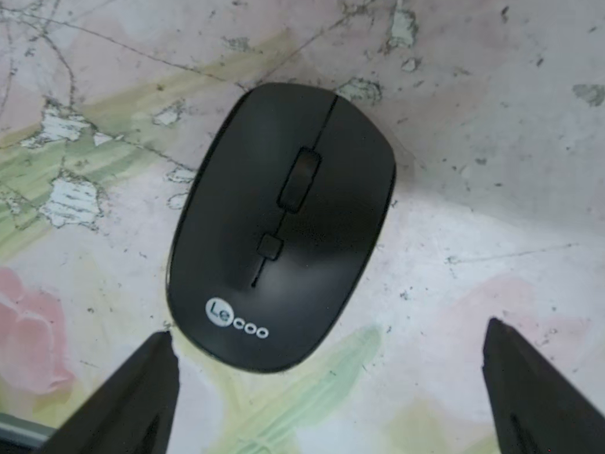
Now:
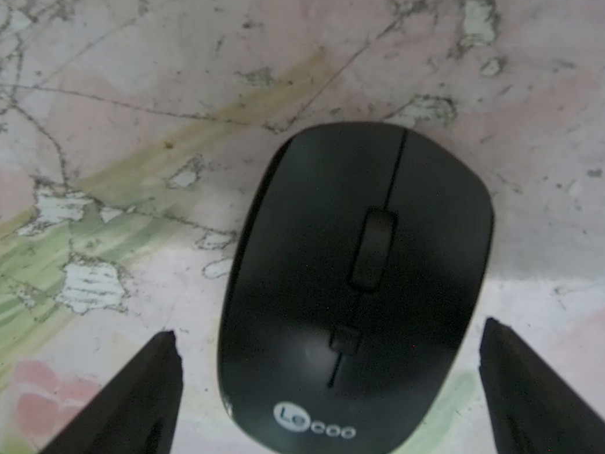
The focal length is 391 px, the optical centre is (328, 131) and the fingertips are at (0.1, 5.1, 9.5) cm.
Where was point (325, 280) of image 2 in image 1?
[260, 199]
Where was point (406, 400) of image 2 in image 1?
[312, 311]
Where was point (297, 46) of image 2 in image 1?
[270, 24]
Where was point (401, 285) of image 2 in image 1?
[318, 212]
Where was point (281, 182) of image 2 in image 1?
[237, 123]
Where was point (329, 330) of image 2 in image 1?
[257, 239]
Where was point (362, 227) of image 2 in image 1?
[294, 162]
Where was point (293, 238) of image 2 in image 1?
[241, 164]
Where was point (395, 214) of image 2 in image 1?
[320, 155]
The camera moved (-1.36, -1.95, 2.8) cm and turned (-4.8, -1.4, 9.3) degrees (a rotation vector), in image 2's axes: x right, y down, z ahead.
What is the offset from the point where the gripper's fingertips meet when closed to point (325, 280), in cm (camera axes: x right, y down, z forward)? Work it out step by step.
In image 1: (260, 199)
Lens distortion: small
With the camera's turn undone = (260, 199) rotated by (4.8, 1.4, -9.3) degrees = (280, 175)
Disparity in y = 175 − 280 = -105 px
Pixels from centre = 175 − 131 = 44 px
Depth = (focal length × move down − pixels from centre × move ahead) / disparity = (391 × (-1.95) − 44 × 2.8) / (-105) = (-762.45 − 123.2) / (-105) = -885.65 / (-105) = 8.4 cm
Right of the camera ≈ -0.1 cm
Down from the camera ≈ 3.0 cm
From the fingertips = (right, down, depth) − fingertips = (-0.1, 3.0, 8.4) − (0.1, 5.1, 9.5) = (-0.2, -2.1, -1.1) cm
Between the fingers? no
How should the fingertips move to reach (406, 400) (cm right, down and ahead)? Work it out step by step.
In image 1: (312, 311)
Lens distortion: small
With the camera's turn undone = (312, 311) rotated by (4.8, 1.4, -9.3) degrees = (348, 272)
Disparity in y = 272 − 400 = -128 px
Pixels from centre = 272 − 131 = 141 px
Depth = (focal length × move down − pixels from centre × move ahead) / disparity = (391 × (-1.95) − 141 × 2.8) / (-128) = (-762.45 − 394.8) / (-128) = -1157.25 / (-128) = 9.0 cm
Right of the camera ≈ 1.8 cm
Down from the camera ≈ 5.8 cm
From the fingertips = (right, down, depth) − fingertips = (1.8, 5.8, 9.0) − (0.1, 5.1, 9.5) = (1.7, 0.7, -0.5) cm
Between the fingers? yes
